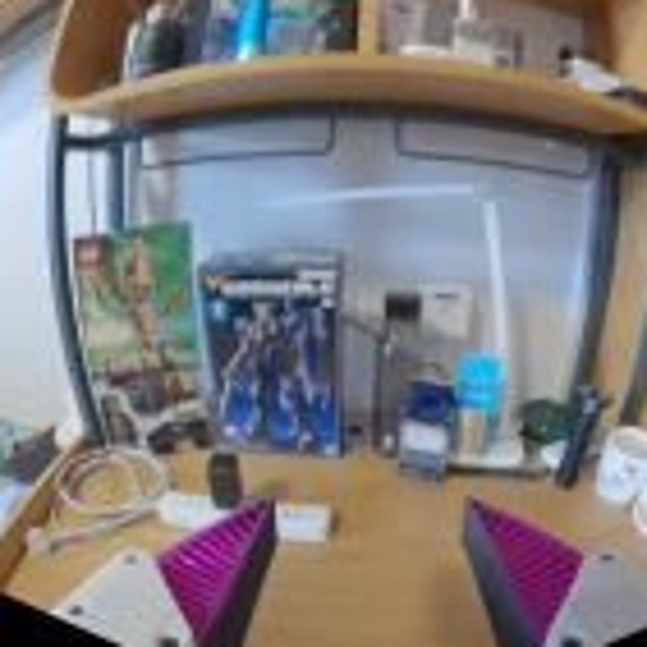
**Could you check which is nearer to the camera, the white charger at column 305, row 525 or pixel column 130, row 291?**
The white charger at column 305, row 525

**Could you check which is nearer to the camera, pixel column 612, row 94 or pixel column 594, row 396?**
Pixel column 612, row 94

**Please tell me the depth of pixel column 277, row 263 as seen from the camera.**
About 51.4 cm

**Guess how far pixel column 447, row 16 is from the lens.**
About 48.4 cm

